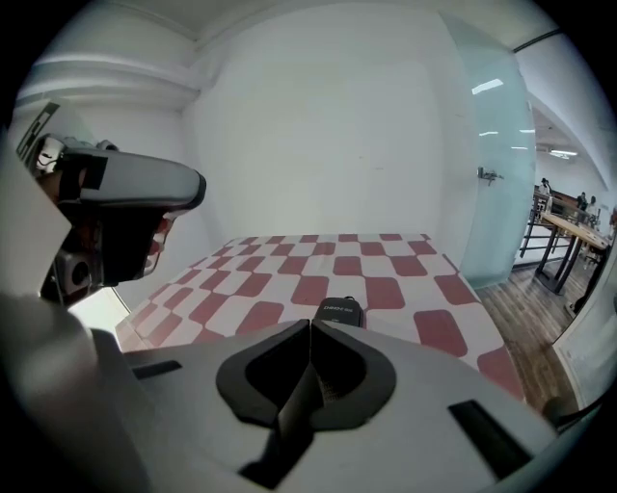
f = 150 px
Taking depth into account, point (x=384, y=171) and the desk telephone at (x=340, y=311) are 98.5 centimetres apart.
Comparing how far point (x=199, y=277) and point (x=439, y=319) are from the camera, the farther is point (x=199, y=277).
The distance between the lens and the desk telephone at (x=340, y=311) is 15.4 centimetres.
